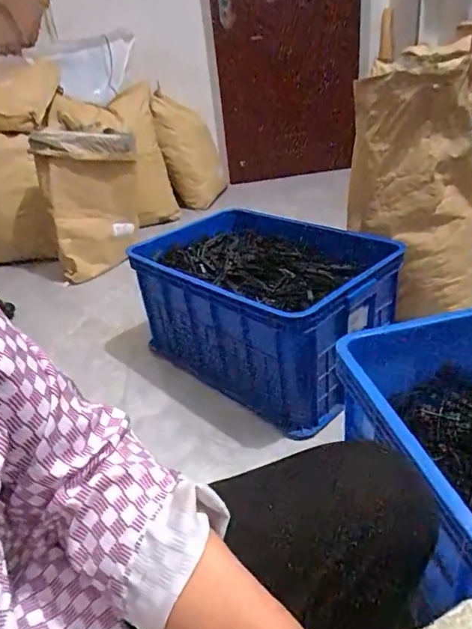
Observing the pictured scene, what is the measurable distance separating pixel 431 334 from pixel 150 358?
73.0 centimetres

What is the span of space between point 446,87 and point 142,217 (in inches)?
54.42

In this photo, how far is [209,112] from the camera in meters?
2.16

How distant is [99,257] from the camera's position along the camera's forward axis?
160.2 centimetres

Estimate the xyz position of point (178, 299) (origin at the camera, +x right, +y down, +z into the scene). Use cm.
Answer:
(-13.1, -3.5, 104.8)

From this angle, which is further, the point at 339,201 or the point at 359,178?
the point at 339,201

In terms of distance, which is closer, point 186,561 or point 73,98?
point 186,561

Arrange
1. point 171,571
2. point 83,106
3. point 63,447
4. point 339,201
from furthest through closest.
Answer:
point 83,106 → point 339,201 → point 63,447 → point 171,571

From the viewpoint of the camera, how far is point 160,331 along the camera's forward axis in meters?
1.15

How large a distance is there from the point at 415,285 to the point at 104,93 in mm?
1614

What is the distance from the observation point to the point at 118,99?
1.98m

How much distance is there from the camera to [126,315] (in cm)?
146.5

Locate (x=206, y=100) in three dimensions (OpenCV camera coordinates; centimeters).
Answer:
(-13.7, -99.2, 212.0)

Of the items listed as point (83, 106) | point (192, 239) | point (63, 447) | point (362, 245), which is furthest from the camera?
point (83, 106)

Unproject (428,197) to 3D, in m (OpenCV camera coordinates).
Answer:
(0.424, -0.258, 1.007)

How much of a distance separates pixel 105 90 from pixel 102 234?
80.4 cm

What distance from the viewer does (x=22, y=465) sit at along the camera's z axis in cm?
28.9

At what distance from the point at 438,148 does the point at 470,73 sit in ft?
0.64

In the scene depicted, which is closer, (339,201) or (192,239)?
(192,239)

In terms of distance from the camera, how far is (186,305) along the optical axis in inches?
41.05

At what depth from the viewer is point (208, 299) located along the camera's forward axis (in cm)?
98.2

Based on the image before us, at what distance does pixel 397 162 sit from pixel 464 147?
128mm

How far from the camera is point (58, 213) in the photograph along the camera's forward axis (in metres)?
1.54
